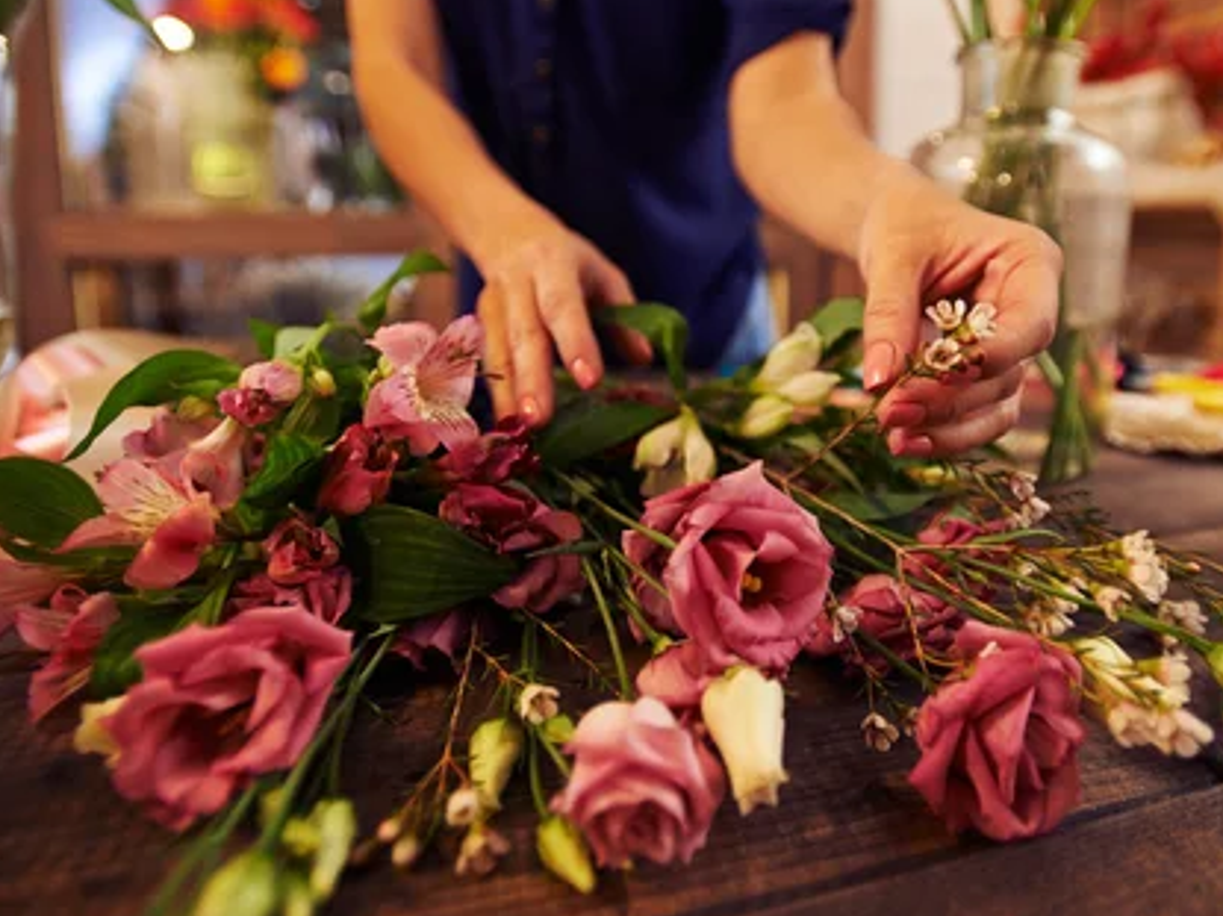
Along the camera's viewing axis, the glass vase at pixel column 1059, row 201 is 0.56 metres out.
From the lens, the bouquet of flowers at pixel column 254, row 7 is about 1.18 metres away.
The distance between the camera and the pink lisianthus flower at pixel column 222, row 708 comes out to 0.29 metres.
The depth of pixel column 487, row 531 is 0.37 metres.
